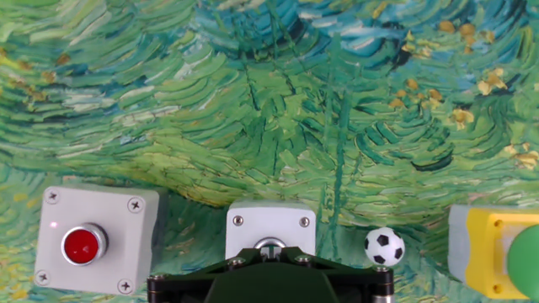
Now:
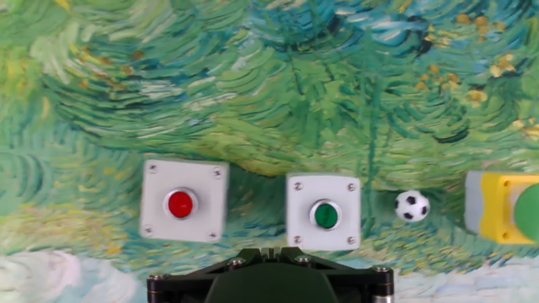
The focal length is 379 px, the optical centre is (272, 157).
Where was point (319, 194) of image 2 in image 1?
[264, 230]
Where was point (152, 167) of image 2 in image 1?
[53, 196]
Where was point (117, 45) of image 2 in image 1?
[40, 46]
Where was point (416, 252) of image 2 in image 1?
hidden
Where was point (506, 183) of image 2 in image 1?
[497, 222]
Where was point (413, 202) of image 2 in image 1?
[385, 242]
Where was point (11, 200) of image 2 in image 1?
out of view
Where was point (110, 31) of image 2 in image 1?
[32, 30]
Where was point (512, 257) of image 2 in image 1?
out of view
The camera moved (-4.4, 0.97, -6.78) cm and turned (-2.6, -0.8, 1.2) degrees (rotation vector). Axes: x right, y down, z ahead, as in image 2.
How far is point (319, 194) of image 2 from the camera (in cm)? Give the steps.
In image 1: (264, 230)
Lens distortion: small
Without the rotation = (264, 230) rotated by (2.6, 0.8, -1.2) degrees = (271, 212)
Shift in x = 271 - 319 = -48 px
Pixels from centre = 271 - 272 = -1 px
Depth = (focal length * move right - pixels from centre * move ahead) / shift = (379 * (-4.4) - (-1) * (-6.78)) / (-48) = (-1667.6 - 6.78) / (-48) = -1674.38 / (-48) = 34.9 cm
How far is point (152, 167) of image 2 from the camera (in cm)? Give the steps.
In image 1: (53, 196)
Lens distortion: small
Without the rotation = (53, 196) rotated by (2.6, 0.8, -1.2) degrees = (62, 183)
Shift in x = 62 - 152 = -90 px
Pixels from centre = 62 - 272 = -210 px
Depth = (focal length * move right - pixels from centre * move ahead) / shift = (379 * (-4.4) - (-210) * (-6.78)) / (-90) = (-1667.6 - 1423.8) / (-90) = -3091.4 / (-90) = 34.3 cm
